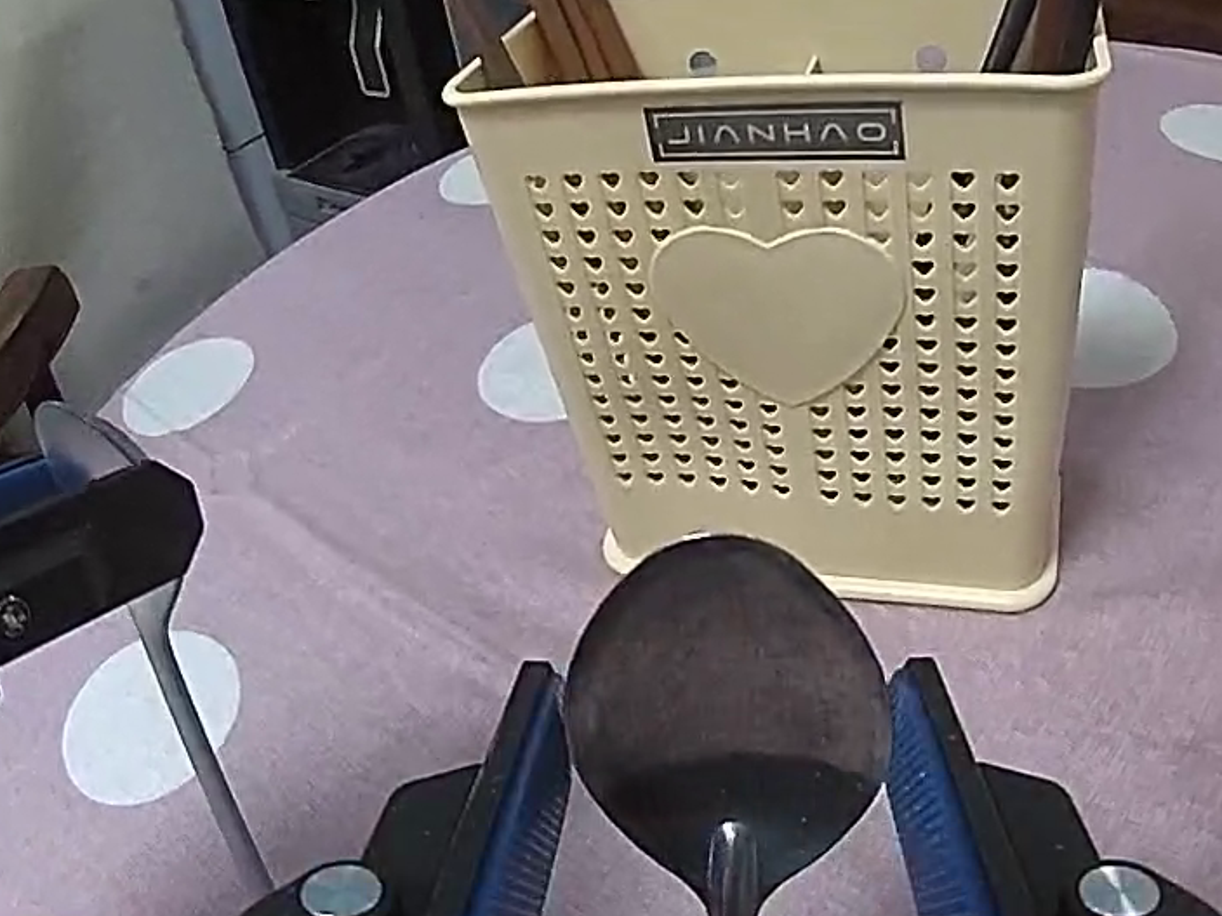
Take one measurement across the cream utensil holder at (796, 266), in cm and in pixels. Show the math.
Physical size ≈ 13.0 cm
Edge pixels: (503, 243), (1076, 302)
Apparent size = √((1076 - 503)² + (302 - 243)²) = 576 px
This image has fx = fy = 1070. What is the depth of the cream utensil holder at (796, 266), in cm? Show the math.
Distance = focal length · physical size / apparent size = 1070 · 13.0 / 576 = 24.1 cm
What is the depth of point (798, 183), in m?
0.215
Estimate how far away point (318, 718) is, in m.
0.287
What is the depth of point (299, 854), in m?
0.251
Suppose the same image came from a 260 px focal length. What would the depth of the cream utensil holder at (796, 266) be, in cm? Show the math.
Distance = focal length · physical size / apparent size = 260 · 13.0 / 576 = 5.9 cm
